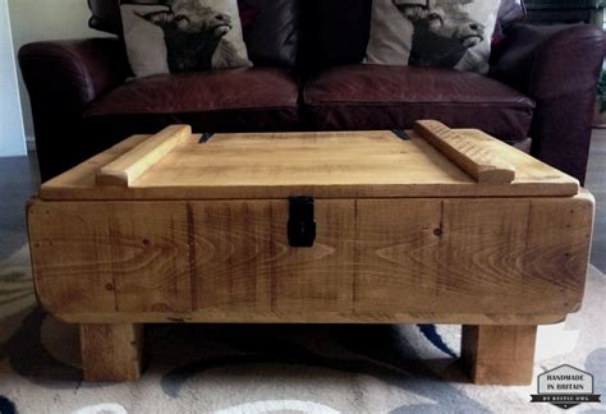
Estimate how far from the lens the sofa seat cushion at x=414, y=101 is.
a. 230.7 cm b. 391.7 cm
a
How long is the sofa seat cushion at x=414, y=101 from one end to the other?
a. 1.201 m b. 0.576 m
b
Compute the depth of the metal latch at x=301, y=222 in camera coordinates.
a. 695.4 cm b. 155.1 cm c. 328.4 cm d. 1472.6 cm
b
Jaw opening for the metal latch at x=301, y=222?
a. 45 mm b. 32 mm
a
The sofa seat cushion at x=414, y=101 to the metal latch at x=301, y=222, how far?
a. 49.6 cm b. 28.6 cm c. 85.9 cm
c
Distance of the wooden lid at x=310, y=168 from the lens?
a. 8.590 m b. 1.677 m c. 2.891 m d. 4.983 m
b
